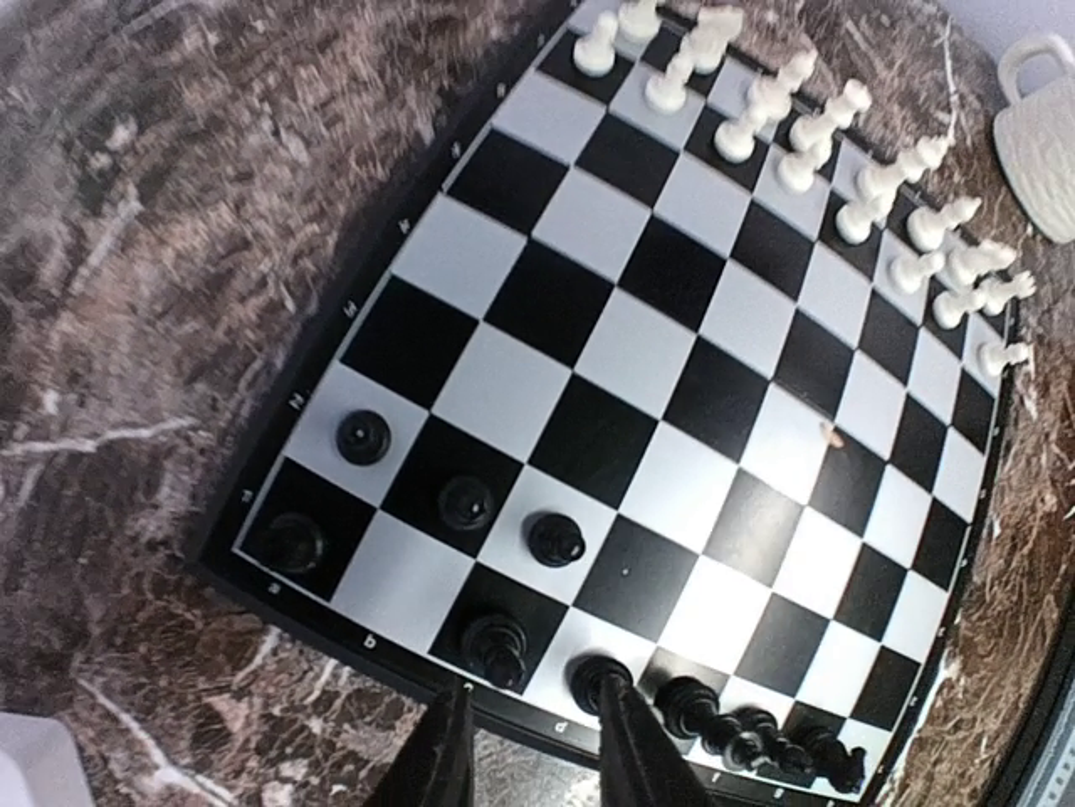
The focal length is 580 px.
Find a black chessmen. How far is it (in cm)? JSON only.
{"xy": [494, 639], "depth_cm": 15.6}
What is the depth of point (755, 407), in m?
0.18
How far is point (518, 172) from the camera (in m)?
0.18
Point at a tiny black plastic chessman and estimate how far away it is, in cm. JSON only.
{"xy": [293, 545], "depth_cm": 14.7}
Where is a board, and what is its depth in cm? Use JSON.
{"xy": [595, 318], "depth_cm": 17.8}
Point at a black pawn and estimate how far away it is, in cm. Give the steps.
Pixel: (555, 538)
Opposite edges: (547, 514), (564, 565)
Size in pixels = sqrt((564 - 547)**2 + (565 - 514)**2) = 54 px
Real size ~ 1.5 cm
Depth = focal length * real size / size in pixels = 580 * 1.5 / 54 = 16.1 cm
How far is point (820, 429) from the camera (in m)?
0.19
